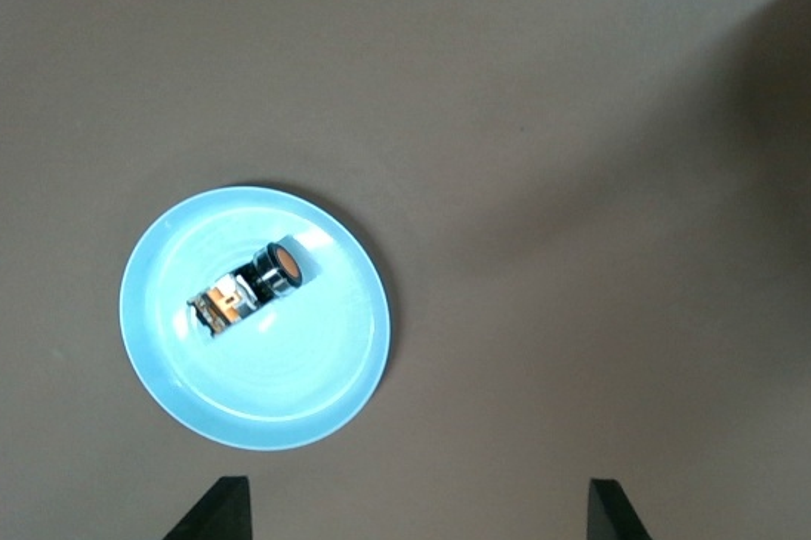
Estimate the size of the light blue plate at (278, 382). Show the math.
Real size ~ 18.3 cm
Edges: (120, 318), (388, 318)
Apparent size = 388 - 120 = 268 px
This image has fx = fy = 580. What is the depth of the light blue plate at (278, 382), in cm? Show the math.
Distance from the camera = focal length * real size / apparent size = 580 * 18.3 / 268 = 39.6 cm
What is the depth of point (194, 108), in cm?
37.5
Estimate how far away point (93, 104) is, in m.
0.375
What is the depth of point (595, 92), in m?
0.370
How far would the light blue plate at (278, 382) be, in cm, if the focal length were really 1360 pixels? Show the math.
Distance from the camera = focal length * real size / apparent size = 1360 * 18.3 / 268 = 92.9 cm
